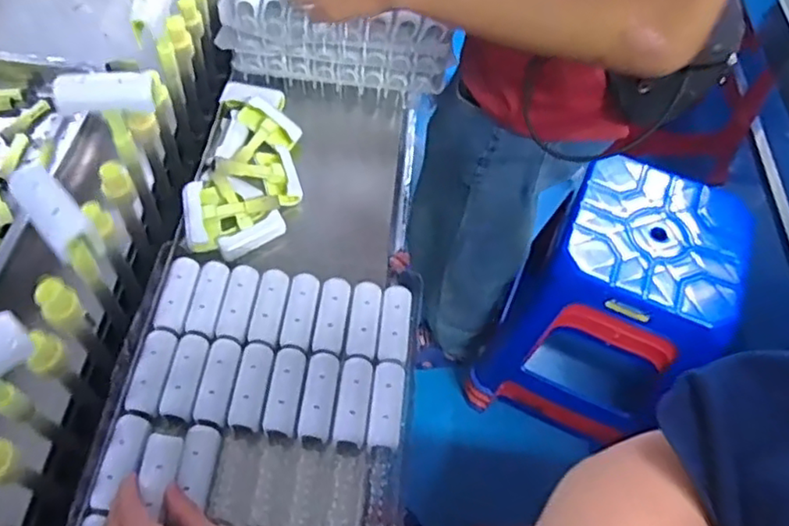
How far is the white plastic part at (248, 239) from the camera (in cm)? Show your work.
Opposite edges: (220, 254), (284, 220)
Real size ≈ 8.2 cm
Size in the image = sqrt((284 - 220)^2 + (254 - 220)^2) = 72 px
Focal length ≈ 620 px
Depth = focal length * real size / size in the image = 620 * 8.2 / 72 = 70.6 cm
